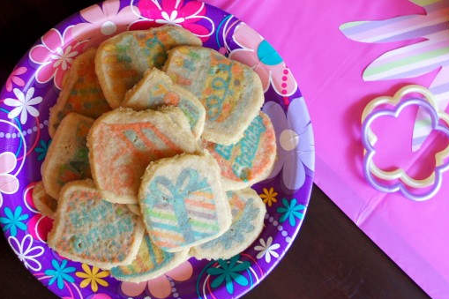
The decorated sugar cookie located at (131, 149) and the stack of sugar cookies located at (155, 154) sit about 16 millimeters from each other.
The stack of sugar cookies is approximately 154 millimeters in width.
